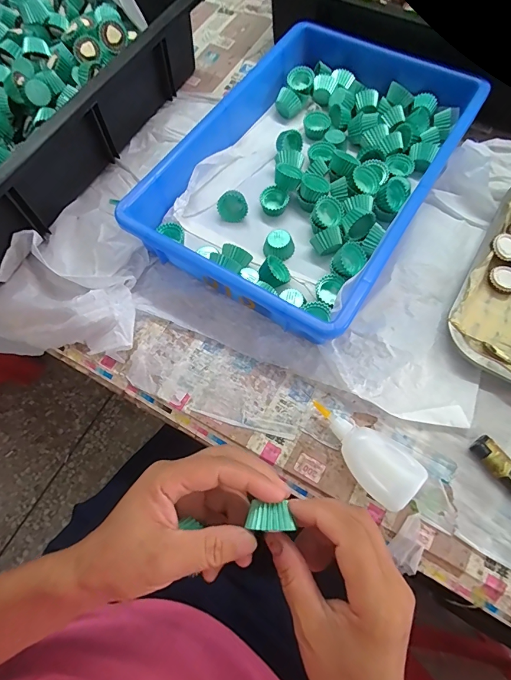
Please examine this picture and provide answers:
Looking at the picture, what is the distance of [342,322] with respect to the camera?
299mm

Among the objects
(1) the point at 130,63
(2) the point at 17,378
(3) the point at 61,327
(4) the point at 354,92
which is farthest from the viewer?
(2) the point at 17,378

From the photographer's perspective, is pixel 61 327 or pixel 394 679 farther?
pixel 61 327

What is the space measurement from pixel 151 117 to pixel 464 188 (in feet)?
1.27

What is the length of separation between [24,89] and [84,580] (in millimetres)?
472

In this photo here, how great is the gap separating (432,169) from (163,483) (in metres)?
0.37

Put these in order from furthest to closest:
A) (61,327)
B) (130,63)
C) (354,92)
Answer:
(354,92)
(130,63)
(61,327)

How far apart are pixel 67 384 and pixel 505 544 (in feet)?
3.62

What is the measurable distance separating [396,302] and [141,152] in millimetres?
355

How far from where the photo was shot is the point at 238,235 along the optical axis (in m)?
0.41

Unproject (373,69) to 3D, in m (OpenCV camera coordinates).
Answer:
(0.147, -0.338, 0.460)

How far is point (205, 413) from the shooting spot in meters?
0.34

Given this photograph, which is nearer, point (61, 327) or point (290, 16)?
point (61, 327)

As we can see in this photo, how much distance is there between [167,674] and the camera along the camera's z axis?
282mm

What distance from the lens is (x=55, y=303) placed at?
360 mm

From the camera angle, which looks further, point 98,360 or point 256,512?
point 98,360

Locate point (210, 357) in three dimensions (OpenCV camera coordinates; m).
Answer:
(-0.043, 0.017, 0.358)

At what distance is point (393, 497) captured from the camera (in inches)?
11.10

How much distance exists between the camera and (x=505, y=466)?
0.979ft

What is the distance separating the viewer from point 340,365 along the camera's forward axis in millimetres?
336

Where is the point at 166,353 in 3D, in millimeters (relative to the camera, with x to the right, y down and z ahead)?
(-87, 13, 360)

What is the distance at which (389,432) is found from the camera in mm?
325

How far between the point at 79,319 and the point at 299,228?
0.25 meters
